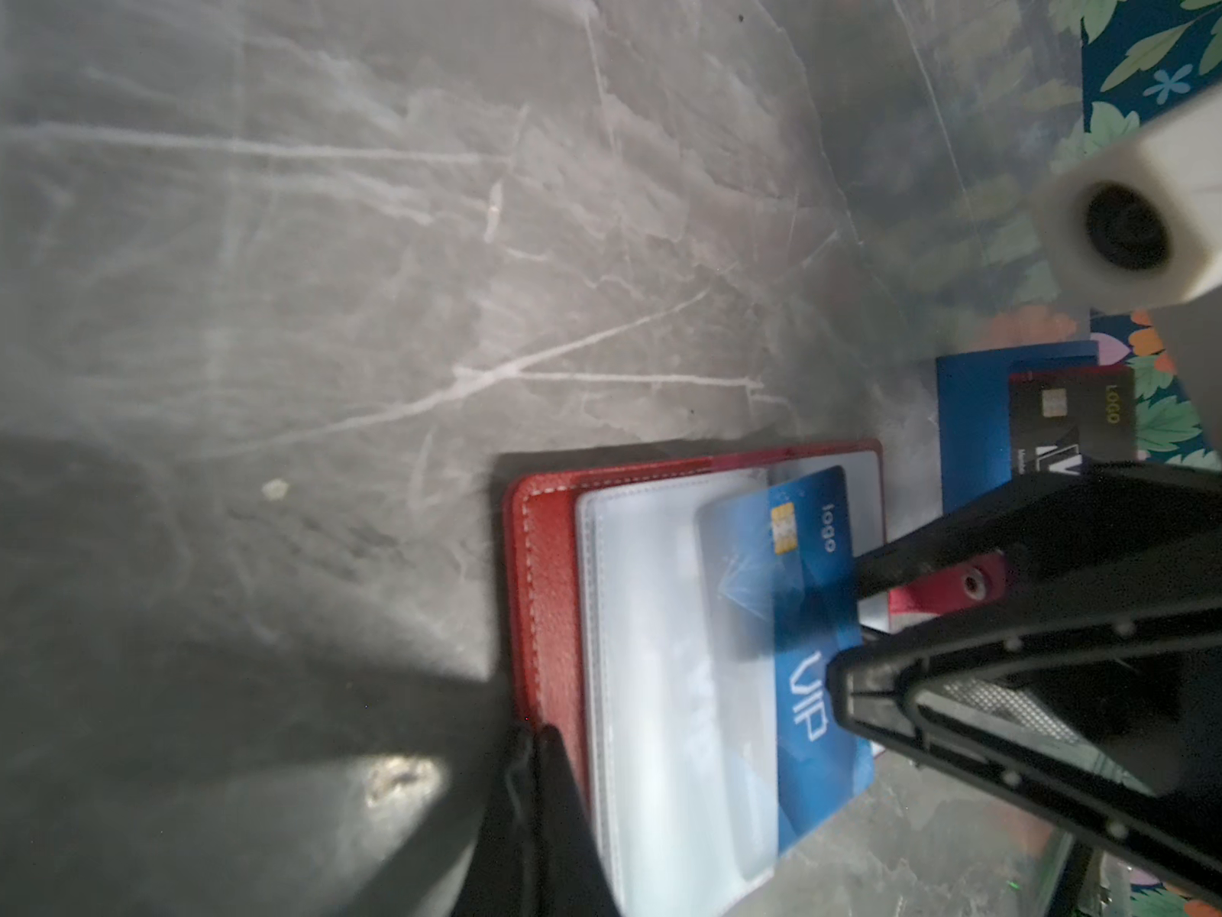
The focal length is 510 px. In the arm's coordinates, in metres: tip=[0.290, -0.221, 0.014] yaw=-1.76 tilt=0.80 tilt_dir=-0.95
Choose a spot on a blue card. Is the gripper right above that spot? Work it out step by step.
Blue card: at (811, 635)
Where the gripper would land: (538, 740)
Error right in the picture ≈ 0.084 m
Error up in the picture ≈ 0.009 m
Picture right, in the arm's axes = (cos(yaw), sin(yaw)) = (cos(-1.76), sin(-1.76)) = (-0.188, -0.982)
Picture up, in the arm's axes = (-sin(yaw), cos(yaw)) = (0.982, -0.188)
Move = error right × picture right + error up × picture up = 0.084 × (-0.188, -0.982) + 0.009 × (0.982, -0.188) = (-0.007, -0.084) m
New position = tip + move = (0.290, -0.221) + (-0.007, -0.084) = (0.283, -0.305) m
Length of the move = √((-0.007)² + (-0.084)²) = 0.084 m
Lined up (within 0.02 m)? 0.084 ≥ 0.02, so no
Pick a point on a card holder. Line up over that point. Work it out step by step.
Card holder: at (548, 571)
Where the gripper would land: (538, 740)
Error right in the picture ≈ -0.001 m
Error up in the picture ≈ 0.030 m
Picture right, in the arm's axes = (cos(yaw), sin(yaw)) = (cos(-1.76), sin(-1.76)) = (-0.188, -0.982)
Picture up, in the arm's axes = (-sin(yaw), cos(yaw)) = (0.982, -0.188)
Move = error right × picture right + error up × picture up = -0.001 × (-0.188, -0.982) + 0.030 × (0.982, -0.188) = (0.030, -0.005) m
New position = tip + move = (0.290, -0.221) + (0.030, -0.005) = (0.320, -0.226) m
Length of the move = √(0.030² + (-0.005)²) = 0.030 m
Already lined up (within 0.02 m)? 0.030 ≥ 0.02, so no
